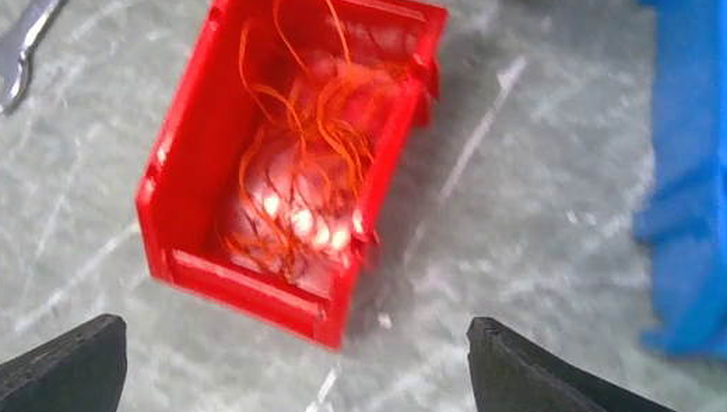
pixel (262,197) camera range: 37.3 cm
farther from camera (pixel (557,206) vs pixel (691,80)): pixel (557,206)
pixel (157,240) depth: 32.1 cm
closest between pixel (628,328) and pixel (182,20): pixel (628,328)
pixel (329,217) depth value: 36.2 cm
